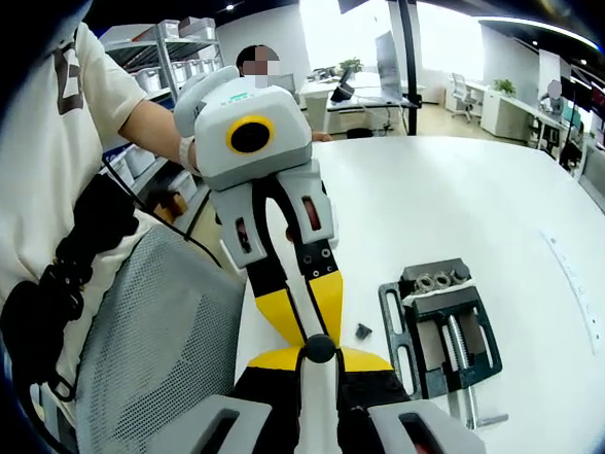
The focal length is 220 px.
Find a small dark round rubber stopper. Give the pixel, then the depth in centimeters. 318,346, 11.1 cm
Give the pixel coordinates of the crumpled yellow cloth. I can't see the crumpled yellow cloth here.
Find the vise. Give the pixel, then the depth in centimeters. 438,326, 18.5 cm
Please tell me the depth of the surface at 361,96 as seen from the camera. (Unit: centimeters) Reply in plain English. I'd estimate 65.5 cm.
